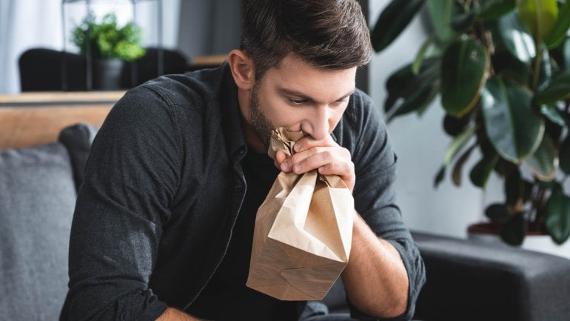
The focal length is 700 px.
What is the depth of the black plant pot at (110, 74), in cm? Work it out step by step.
Opposite edges: (92, 73), (122, 73)
Real size ~ 8.7 cm
Size in pixels = 122 - 92 = 30 px
Depth = focal length * real size / size in pixels = 700 * 8.7 / 30 = 203.0 cm
